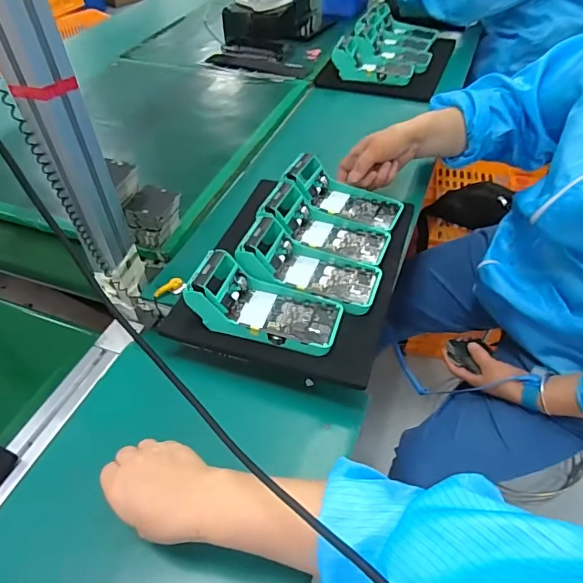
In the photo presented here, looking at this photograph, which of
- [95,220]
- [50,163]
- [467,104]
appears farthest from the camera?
[467,104]

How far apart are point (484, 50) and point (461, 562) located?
4.262ft

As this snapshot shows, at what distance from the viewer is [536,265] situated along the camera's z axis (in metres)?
0.703

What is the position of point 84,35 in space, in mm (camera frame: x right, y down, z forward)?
(-753, -924, 1674)

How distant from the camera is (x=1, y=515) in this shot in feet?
1.343

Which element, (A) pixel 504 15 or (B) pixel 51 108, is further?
(A) pixel 504 15

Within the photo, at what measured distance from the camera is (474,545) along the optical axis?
0.873ft

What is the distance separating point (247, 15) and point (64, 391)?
1.000 meters

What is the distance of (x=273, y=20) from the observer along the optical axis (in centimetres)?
112.3

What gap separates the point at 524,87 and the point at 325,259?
0.406m

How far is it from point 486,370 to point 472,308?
0.205m

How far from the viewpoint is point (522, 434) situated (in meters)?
0.674

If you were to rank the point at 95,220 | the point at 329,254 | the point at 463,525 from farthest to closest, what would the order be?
the point at 329,254
the point at 95,220
the point at 463,525

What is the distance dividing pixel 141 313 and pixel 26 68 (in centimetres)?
30.2

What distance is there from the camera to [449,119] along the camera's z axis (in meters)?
0.685

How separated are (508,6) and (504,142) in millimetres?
583

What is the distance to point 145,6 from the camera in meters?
2.085

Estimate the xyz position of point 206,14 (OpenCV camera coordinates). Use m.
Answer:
(-0.233, -0.745, 1.267)

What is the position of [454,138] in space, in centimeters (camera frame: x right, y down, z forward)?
(24.5, -22.8, 70.7)

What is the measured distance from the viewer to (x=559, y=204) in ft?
1.935

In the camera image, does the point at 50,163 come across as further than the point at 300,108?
No

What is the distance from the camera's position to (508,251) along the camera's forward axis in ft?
2.468

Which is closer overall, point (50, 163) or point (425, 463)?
point (50, 163)
